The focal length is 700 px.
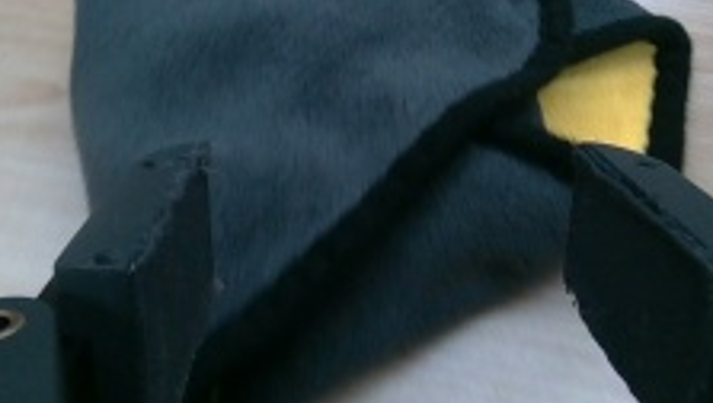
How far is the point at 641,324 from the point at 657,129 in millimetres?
135

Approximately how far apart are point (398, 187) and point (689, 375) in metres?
0.107

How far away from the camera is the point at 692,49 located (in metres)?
0.213

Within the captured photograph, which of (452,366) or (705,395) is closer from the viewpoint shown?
(705,395)

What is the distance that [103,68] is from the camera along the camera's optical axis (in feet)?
0.663

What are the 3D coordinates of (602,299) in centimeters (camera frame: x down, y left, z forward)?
(1.3, -3.2, 9.3)

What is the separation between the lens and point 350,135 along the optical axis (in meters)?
0.188

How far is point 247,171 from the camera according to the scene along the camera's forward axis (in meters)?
0.184

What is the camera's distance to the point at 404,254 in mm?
180

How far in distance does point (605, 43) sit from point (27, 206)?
0.179 meters

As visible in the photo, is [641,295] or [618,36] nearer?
[641,295]

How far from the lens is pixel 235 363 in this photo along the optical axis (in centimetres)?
16.9

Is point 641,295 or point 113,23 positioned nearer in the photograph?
point 641,295

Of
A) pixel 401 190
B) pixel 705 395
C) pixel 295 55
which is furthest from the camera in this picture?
pixel 295 55

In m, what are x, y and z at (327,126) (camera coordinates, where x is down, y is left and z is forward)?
(-0.021, 0.008, 0.190)

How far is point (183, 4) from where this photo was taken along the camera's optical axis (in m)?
0.209

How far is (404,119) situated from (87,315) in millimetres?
128

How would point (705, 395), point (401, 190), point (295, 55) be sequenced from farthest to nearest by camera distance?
1. point (295, 55)
2. point (401, 190)
3. point (705, 395)

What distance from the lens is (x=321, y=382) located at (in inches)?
6.95

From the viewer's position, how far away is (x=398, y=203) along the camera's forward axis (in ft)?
0.584

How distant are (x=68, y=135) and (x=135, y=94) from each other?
32 millimetres

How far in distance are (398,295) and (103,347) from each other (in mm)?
114

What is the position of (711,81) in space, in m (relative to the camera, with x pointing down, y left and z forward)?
(-0.037, -0.109, 0.215)
